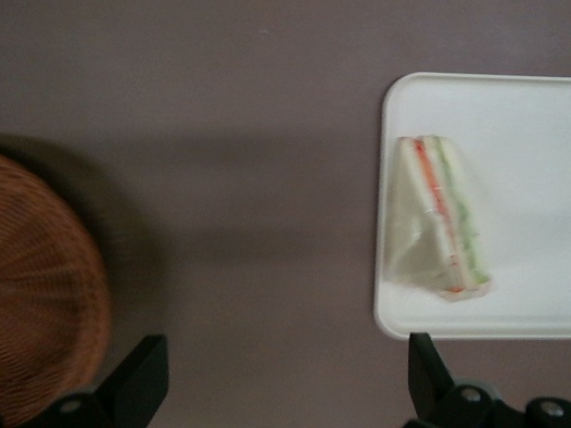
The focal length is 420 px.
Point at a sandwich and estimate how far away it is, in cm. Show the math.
Location: (441, 217)
Edge pixels: (400, 138), (442, 297)
Size in pixels = sqrt((442 - 400)^2 + (297 - 138)^2) = 164 px
Physical size: about 16.8 cm
Depth = focal length * physical size / size in pixels = 420 * 16.8 / 164 = 43.0 cm
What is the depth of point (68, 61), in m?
0.376
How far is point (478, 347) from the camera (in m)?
0.439
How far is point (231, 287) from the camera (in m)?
0.418
